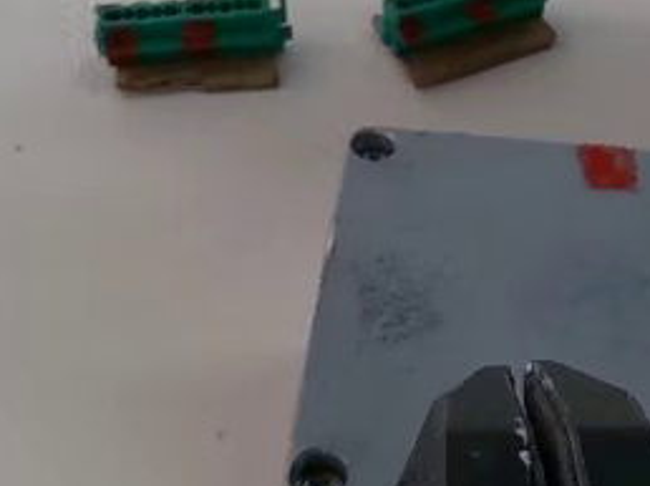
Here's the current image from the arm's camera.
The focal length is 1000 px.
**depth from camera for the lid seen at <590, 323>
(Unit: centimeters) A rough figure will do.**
13 cm

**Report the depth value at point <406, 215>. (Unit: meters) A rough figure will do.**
0.15 m

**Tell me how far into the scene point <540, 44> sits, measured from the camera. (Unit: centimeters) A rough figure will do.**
25 cm

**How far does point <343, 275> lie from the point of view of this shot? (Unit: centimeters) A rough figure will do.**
14 cm

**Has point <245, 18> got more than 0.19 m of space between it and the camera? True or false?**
True

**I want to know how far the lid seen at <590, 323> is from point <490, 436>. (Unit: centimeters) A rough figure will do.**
6 cm

